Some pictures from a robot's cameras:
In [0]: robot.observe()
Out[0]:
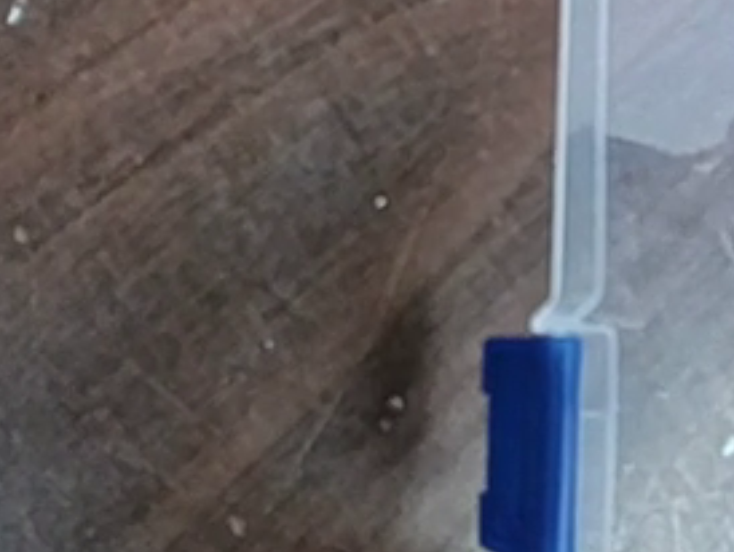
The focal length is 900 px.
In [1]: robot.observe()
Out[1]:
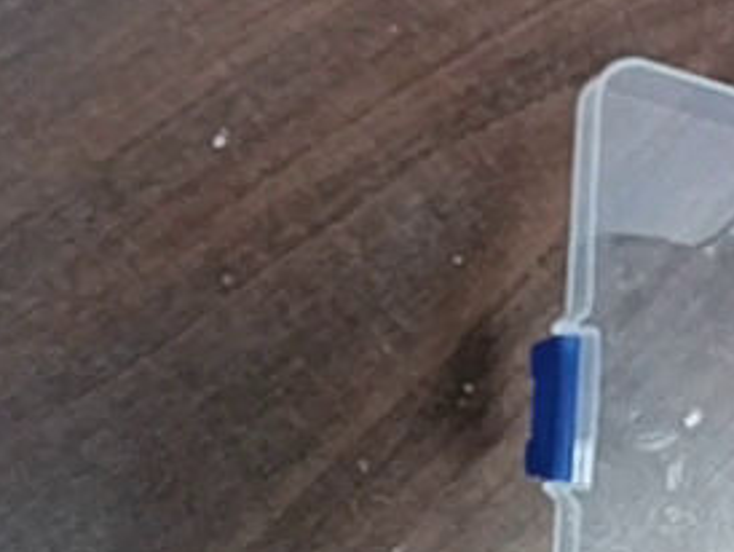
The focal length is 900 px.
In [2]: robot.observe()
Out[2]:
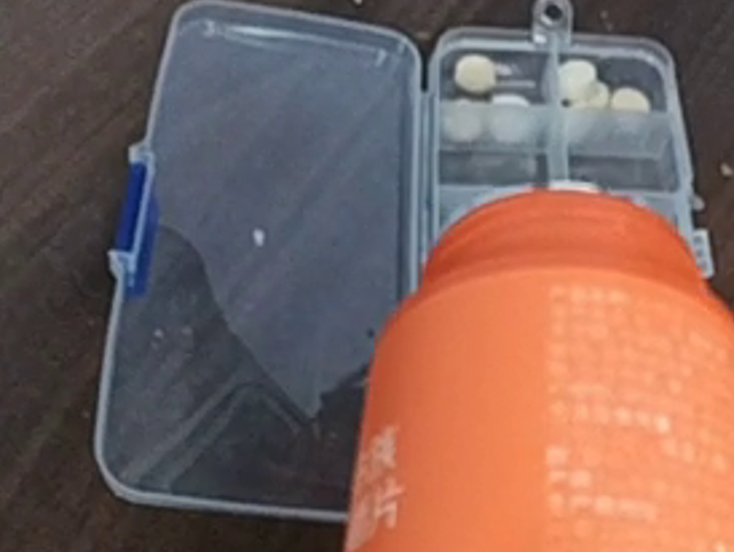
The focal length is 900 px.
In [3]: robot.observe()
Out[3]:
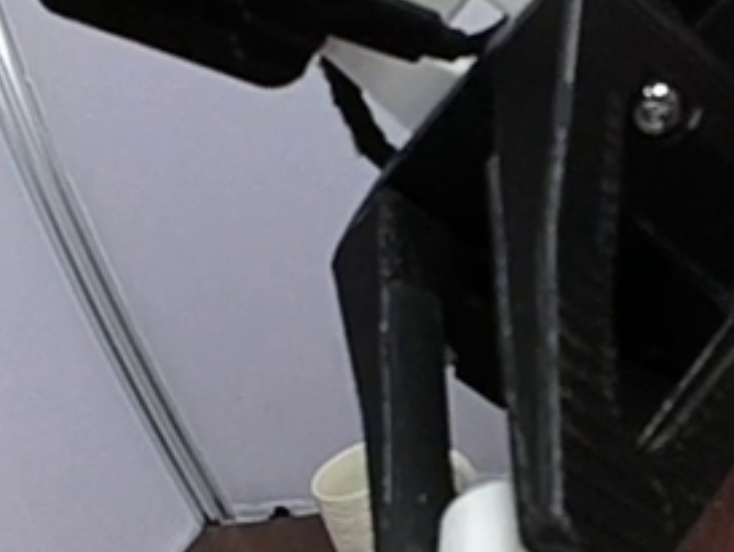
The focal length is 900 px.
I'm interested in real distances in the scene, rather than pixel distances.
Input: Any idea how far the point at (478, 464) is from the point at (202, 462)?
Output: 33.3 cm.
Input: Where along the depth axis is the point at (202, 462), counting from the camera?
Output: 99.6 cm.
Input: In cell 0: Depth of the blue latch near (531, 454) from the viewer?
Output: 8.9 cm.
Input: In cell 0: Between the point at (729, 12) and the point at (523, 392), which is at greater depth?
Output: The point at (729, 12).
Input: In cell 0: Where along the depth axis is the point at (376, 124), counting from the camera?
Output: 11.6 cm.
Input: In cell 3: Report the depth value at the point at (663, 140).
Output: 11.8 cm.
